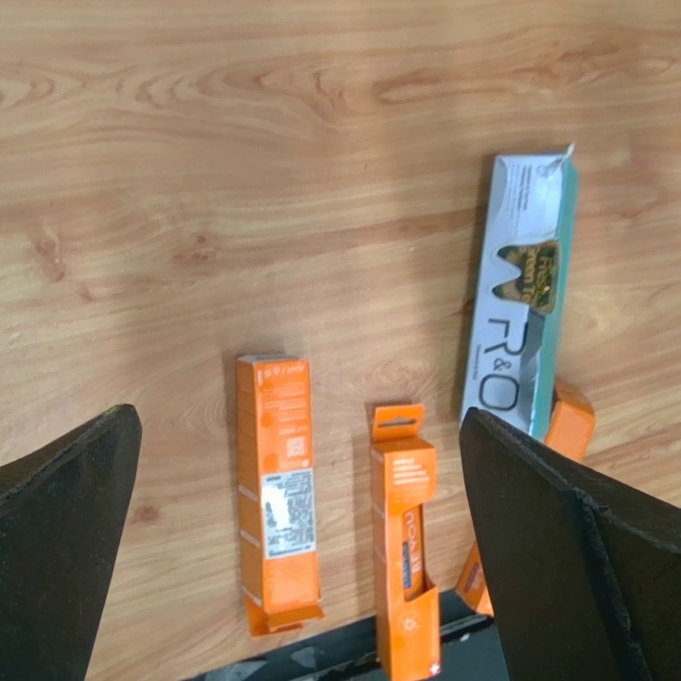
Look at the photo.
What's the grasp width for the orange box at (275, 445)? Roughly is fine. Answer: 48 mm
Need depth of the orange box at (275, 445) from the camera. Roughly is fine. Answer: 374 mm
What's the end-to-end length of the orange box at (275, 445)? Roughly is fine. Answer: 169 mm
